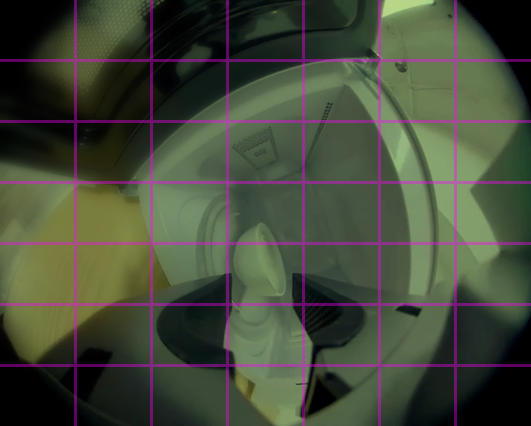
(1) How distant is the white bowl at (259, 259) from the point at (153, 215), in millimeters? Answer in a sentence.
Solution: The distance is about 123mm.
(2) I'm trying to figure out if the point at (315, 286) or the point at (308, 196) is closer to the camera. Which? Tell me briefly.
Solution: the point at (315, 286)
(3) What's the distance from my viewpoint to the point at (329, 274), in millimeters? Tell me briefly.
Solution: Approximately 306mm.
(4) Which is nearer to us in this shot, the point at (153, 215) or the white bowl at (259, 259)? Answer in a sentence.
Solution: The nearer one is the point at (153, 215).
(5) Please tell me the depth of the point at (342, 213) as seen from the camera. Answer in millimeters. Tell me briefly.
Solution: Estimated at 229mm.
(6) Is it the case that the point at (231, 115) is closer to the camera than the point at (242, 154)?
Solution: Yes.
